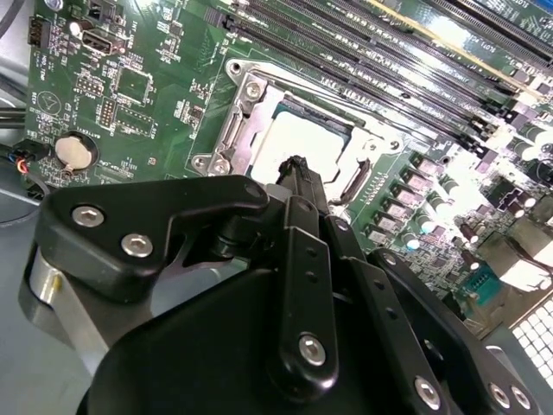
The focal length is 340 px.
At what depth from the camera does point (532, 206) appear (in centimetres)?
20.6

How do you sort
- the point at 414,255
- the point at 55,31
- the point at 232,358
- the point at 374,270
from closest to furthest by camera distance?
the point at 232,358 < the point at 374,270 < the point at 55,31 < the point at 414,255

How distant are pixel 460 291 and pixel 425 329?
0.544 ft

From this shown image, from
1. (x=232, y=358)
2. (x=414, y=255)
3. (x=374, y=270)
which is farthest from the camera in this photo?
(x=414, y=255)

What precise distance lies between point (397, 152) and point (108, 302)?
0.543ft

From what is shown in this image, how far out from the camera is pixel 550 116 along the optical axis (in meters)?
0.180

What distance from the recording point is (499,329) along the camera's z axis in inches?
8.47

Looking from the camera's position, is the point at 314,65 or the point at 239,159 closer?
the point at 314,65

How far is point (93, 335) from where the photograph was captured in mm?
66

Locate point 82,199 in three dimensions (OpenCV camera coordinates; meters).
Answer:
(-0.044, -0.001, 0.077)

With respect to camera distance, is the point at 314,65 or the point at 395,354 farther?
the point at 314,65

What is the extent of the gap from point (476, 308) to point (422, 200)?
9.4 centimetres

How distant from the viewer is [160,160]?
0.649 feet

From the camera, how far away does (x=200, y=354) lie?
62 millimetres

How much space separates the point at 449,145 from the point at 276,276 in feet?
0.488

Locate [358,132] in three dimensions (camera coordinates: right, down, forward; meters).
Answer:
(0.043, -0.038, 0.179)

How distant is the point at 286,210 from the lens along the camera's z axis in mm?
119

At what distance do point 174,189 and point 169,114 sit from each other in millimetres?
103

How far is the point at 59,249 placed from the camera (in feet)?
0.229

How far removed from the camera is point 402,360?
0.072 meters

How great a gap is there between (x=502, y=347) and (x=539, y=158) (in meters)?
0.116

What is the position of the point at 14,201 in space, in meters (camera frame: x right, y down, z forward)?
(-0.155, -0.002, 0.201)

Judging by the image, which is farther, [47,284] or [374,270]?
[374,270]
